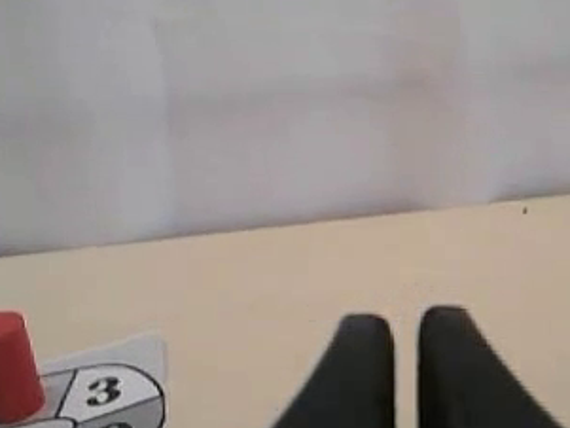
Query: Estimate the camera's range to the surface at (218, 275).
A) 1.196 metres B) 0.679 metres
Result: B) 0.679 metres
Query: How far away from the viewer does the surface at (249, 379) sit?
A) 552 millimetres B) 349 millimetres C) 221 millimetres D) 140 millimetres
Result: A) 552 millimetres
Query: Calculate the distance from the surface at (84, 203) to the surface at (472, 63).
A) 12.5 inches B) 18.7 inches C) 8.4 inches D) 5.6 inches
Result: A) 12.5 inches
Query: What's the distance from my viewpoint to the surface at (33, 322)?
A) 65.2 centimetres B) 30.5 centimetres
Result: A) 65.2 centimetres
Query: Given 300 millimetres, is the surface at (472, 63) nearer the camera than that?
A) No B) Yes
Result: A) No
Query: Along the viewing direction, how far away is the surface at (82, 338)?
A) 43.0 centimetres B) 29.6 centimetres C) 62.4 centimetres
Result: C) 62.4 centimetres
